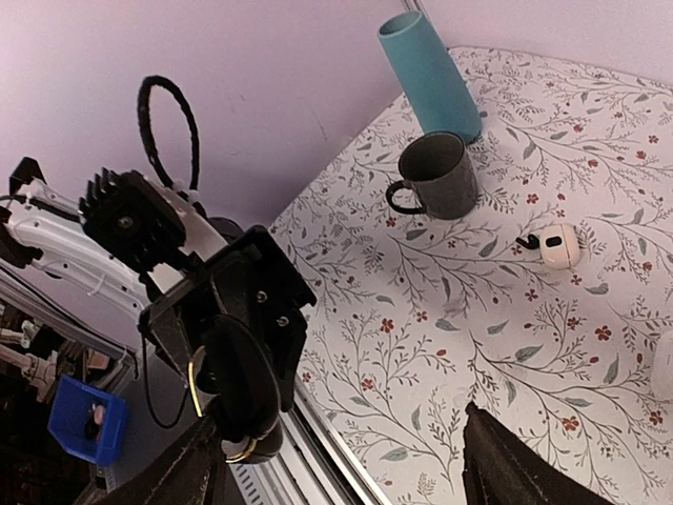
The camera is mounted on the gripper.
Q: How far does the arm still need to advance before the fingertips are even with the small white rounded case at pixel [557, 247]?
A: Approx. 9.7 in.
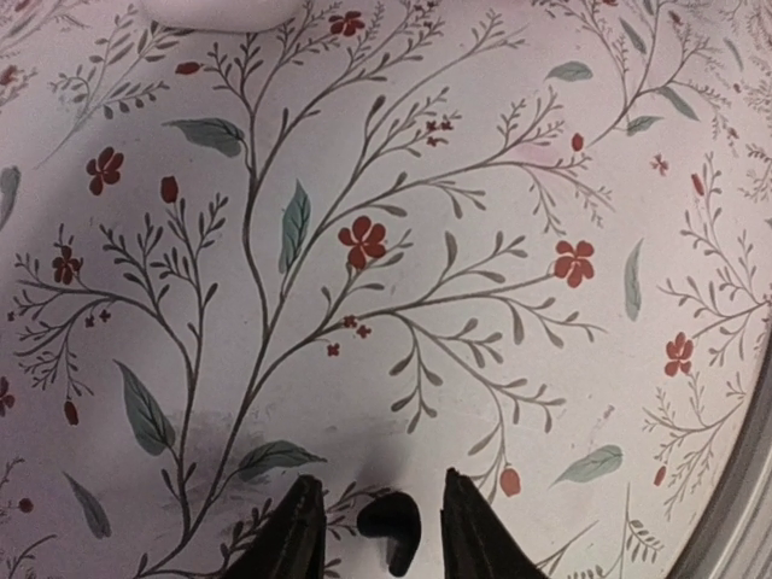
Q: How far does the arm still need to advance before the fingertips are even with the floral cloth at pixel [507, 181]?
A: Approx. 2.9 in.
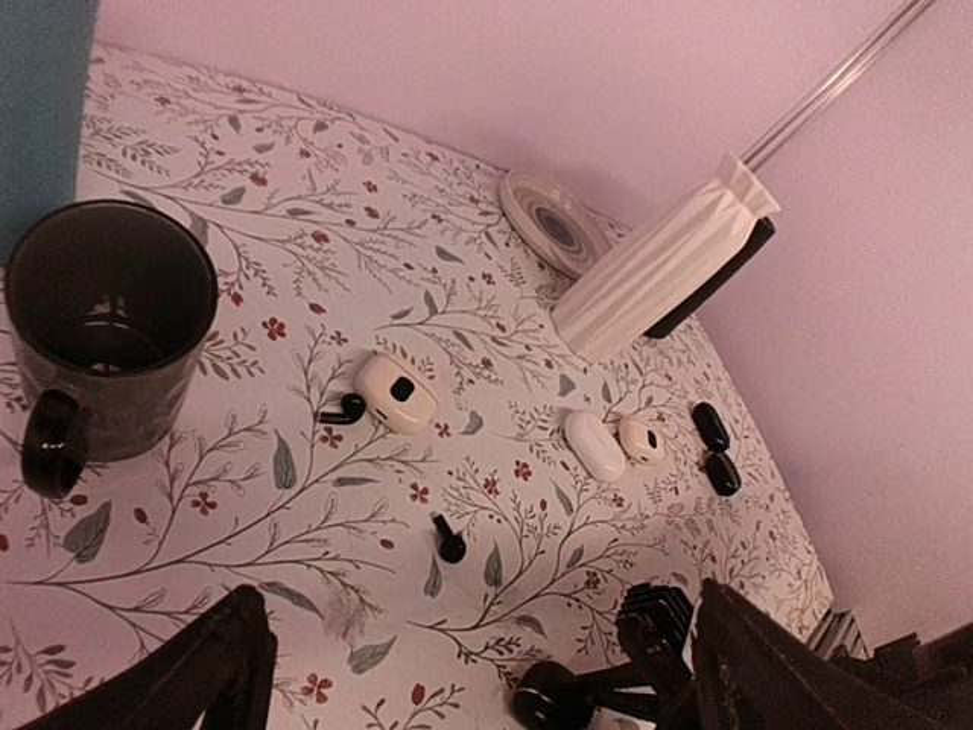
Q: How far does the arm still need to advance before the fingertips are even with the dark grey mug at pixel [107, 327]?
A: Approx. 5.6 in.
